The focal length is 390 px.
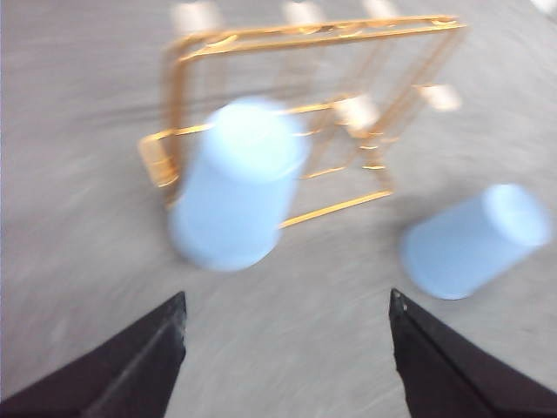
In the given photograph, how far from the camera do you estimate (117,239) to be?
32.7 cm

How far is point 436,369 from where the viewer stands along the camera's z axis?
9.2 cm

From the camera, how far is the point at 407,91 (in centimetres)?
53.2

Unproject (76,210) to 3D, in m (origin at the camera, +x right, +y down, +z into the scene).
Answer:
(-0.176, 0.002, 0.328)

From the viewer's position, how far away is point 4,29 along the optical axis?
1.274 ft

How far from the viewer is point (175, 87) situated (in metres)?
0.24

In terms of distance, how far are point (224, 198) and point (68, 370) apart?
0.16 m

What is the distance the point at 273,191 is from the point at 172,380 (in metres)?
0.13

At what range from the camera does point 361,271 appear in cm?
38.1

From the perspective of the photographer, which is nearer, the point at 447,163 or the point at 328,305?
the point at 328,305

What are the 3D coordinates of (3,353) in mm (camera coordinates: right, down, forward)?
(-195, 99, 268)

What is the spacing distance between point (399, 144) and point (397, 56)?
160 millimetres

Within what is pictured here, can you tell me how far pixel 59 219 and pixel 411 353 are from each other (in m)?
0.31

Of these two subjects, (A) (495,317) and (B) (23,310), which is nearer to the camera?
(B) (23,310)

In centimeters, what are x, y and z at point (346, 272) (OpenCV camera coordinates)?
(5.4, 6.1, 37.7)

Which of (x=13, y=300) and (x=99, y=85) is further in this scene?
(x=99, y=85)

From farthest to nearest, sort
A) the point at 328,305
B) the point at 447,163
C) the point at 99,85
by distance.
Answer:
the point at 447,163 > the point at 99,85 > the point at 328,305

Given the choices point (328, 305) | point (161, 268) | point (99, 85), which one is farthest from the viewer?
point (99, 85)

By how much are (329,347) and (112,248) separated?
0.649ft

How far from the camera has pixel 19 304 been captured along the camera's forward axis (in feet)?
0.94

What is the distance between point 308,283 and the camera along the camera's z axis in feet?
1.18

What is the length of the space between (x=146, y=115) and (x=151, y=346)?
34.0 centimetres

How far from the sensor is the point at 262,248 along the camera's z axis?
0.951ft
